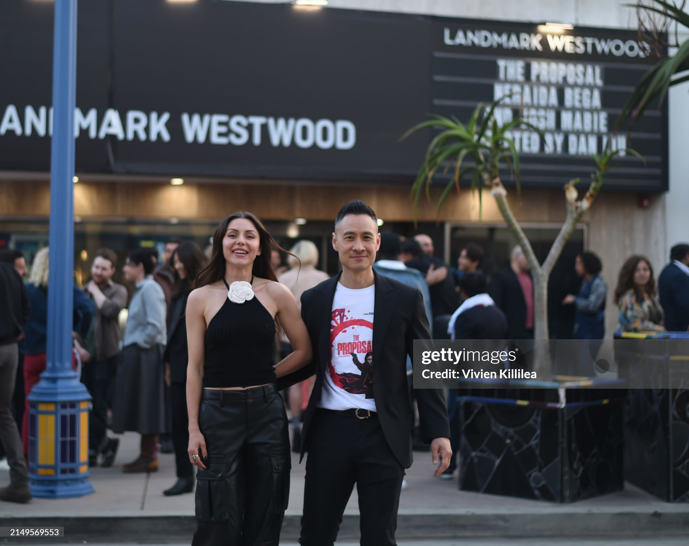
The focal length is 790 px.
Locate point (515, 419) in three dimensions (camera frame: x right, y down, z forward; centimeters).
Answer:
(132, 113, 611)

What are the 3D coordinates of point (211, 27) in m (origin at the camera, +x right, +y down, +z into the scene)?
(-1.73, -3.21, 10.33)

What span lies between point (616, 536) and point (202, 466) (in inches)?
140

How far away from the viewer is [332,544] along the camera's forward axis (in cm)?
353

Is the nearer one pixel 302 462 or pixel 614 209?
pixel 302 462

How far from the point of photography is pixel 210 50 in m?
10.3

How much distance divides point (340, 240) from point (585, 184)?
28.4 ft

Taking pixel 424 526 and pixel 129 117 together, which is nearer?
pixel 424 526

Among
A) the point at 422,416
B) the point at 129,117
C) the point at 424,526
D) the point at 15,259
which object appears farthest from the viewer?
the point at 129,117

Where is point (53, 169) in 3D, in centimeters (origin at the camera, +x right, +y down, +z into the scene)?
(-234, -83, 636)

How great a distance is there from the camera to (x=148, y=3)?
33.1 feet

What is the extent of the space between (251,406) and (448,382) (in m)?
3.23

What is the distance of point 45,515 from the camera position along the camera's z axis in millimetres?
5504

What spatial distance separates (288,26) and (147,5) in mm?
1829

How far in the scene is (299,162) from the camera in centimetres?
1051

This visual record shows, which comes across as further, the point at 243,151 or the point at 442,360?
the point at 243,151

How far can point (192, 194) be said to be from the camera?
10859 mm

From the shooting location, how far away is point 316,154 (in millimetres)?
10547

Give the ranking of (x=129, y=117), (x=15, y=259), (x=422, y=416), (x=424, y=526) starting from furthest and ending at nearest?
(x=129, y=117), (x=15, y=259), (x=424, y=526), (x=422, y=416)

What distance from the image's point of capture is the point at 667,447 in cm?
602

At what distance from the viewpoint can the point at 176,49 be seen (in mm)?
10188

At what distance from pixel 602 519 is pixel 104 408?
4619mm

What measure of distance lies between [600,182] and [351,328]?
3.45 m
